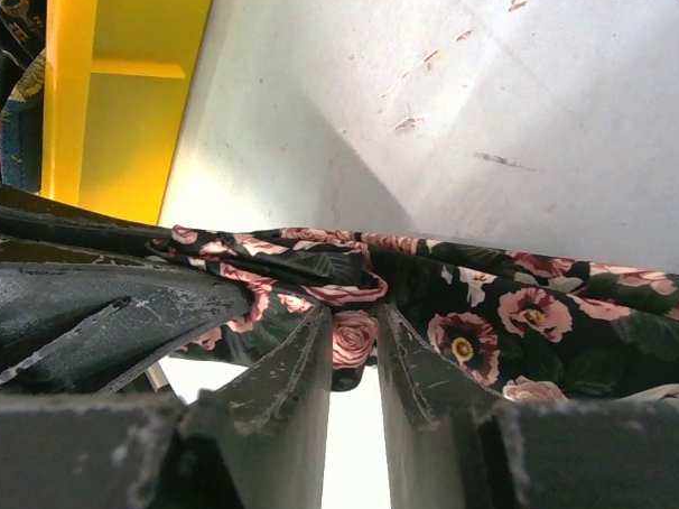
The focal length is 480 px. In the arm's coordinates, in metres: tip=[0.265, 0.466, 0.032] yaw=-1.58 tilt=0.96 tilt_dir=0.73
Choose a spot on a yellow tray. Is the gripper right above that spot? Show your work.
Yellow tray: pixel (124, 30)
Where the gripper would land: (352, 314)
Error right in the picture ≈ -0.095 m
Error up in the picture ≈ 0.092 m
Picture right, in the arm's axes = (cos(yaw), sin(yaw)) = (cos(-1.58), sin(-1.58)) = (-0.009, -1.000)
Picture up, in the arm's axes = (-sin(yaw), cos(yaw)) = (1.000, -0.009)
Move = error right × picture right + error up × picture up = -0.095 × (-0.009, -1.000) + 0.092 × (1.000, -0.009) = (0.093, 0.094) m
Goal = tip + move = (0.265, 0.466) + (0.093, 0.094) = (0.358, 0.560) m
Distance to move = √(0.093² + 0.094²) = 0.132 m
Lined up (within 0.02 m)? 0.132 ≥ 0.02, so no
